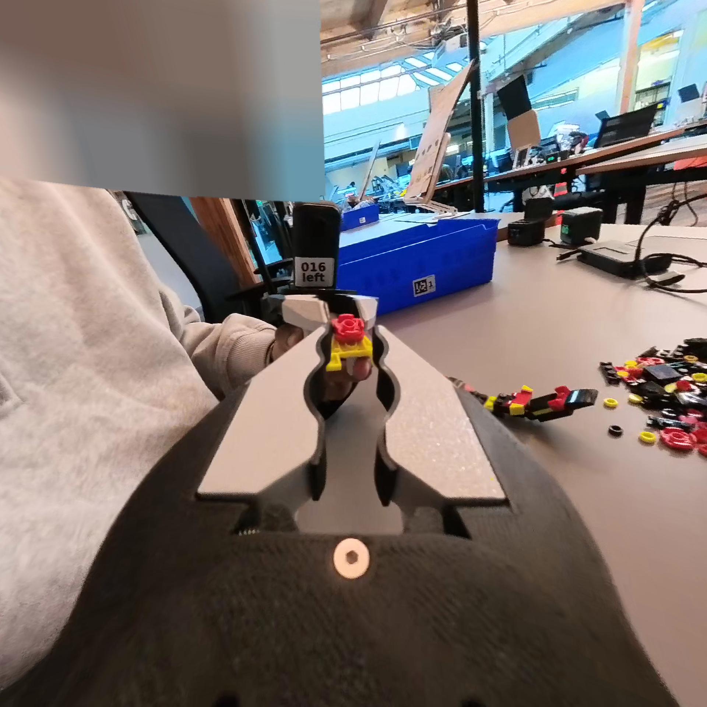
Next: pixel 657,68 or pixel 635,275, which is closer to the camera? Pixel 635,275.
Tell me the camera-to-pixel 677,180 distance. 1494 mm.
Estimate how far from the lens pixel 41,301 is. 199 mm.
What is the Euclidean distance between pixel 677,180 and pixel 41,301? 2401 mm.
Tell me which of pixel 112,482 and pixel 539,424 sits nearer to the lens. Pixel 112,482.
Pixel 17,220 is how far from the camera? 208 mm.
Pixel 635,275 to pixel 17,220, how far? 658 mm.
